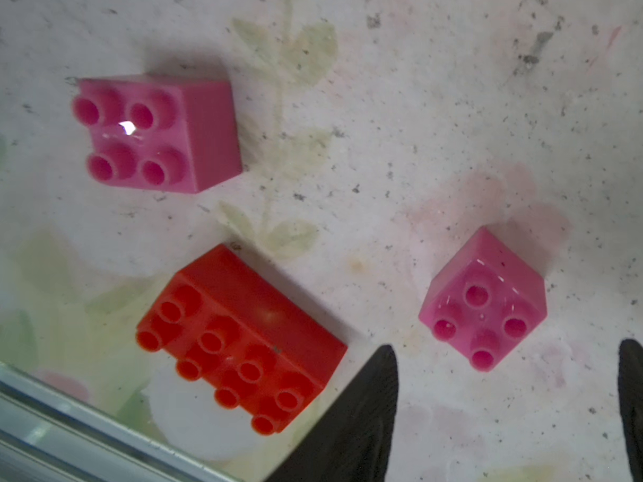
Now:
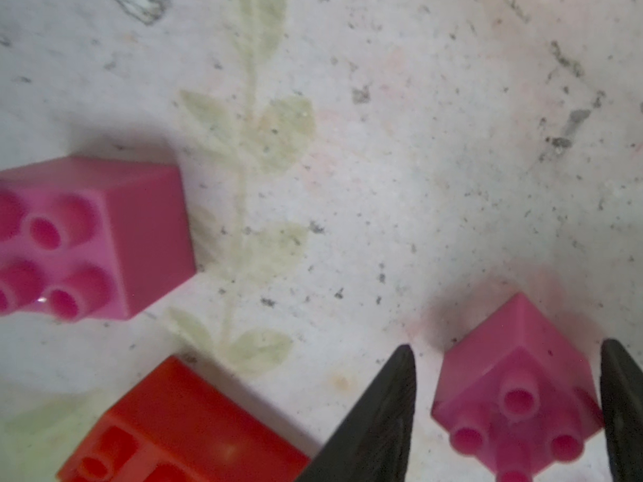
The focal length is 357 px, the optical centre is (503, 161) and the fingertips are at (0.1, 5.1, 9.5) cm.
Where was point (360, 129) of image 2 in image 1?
[372, 49]
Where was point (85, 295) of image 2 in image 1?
[169, 167]
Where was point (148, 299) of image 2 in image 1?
[210, 182]
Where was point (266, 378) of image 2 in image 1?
[297, 263]
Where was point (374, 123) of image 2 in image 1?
[384, 44]
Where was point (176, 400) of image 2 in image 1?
[227, 274]
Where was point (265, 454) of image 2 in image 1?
[297, 325]
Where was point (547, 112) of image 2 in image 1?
[519, 34]
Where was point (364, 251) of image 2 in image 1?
[376, 152]
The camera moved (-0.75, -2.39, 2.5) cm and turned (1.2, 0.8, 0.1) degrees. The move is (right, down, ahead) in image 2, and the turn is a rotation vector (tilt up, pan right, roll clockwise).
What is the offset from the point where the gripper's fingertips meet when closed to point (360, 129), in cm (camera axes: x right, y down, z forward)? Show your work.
In image 1: (372, 49)
Lens distortion: small, but non-square pixels can throw off triangulation
Depth ≈ 9.2 cm
Right of the camera = (x - centre x) · depth / focal length = (360 - 503) · 9.2 / 357 = -3.7 cm
Down from the camera = (y - centre y) · depth / focal length = (129 - 161) · 9.2 / 357 = -0.8 cm
Offset = (right, down, depth) - fingertips = (-3.7, -0.8, 9.2) - (0.1, 5.1, 9.5) = (-3.8, -5.9, -0.3) cm
Between the fingers? no
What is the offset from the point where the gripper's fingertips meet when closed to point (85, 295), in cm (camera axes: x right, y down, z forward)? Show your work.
In image 1: (169, 167)
Lens distortion: small
Without the rotation = (169, 167) rotated by (-1.2, -0.8, -0.1) degrees = (159, 175)
Shift in y = 175 - 295 = -120 px
Pixels from centre = 175 - 161 = 14 px
Depth = (focal length · move down - pixels from centre · move ahead) / shift = (357 · (-2.39) - 14 · 2.5) / (-120) = (-853.23 - 35) / (-120) = -888.23 / (-120) = 7.4 cm
Right of the camera ≈ -8.7 cm
Down from the camera ≈ 2.6 cm
Offset = (right, down, depth) - fingertips = (-8.7, 2.6, 7.4) - (0.1, 5.1, 9.5) = (-8.8, -2.5, -2.1) cm
Between the fingers? no
